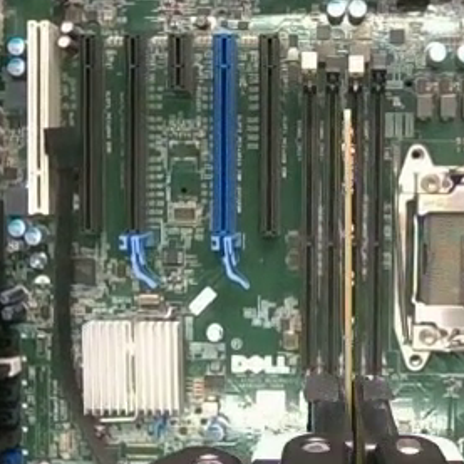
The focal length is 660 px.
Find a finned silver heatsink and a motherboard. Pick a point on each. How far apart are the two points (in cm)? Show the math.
Finned silver heatsink: pixel (134, 359), depth: about 30.1 cm
Motherboard: pixel (394, 170), depth: about 30.1 cm
Difference in the image plane: about 14.7 cm
Depth difference = 30.1 - 30.1 = 0.0 cm
Distance = sqrt(difference in the image plane^2 + depth difference^2) = sqrt(14.7^2 + 0.0^2) = 14.7 cm
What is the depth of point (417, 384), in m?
0.305
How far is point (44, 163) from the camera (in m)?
0.290
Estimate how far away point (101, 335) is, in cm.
30.1
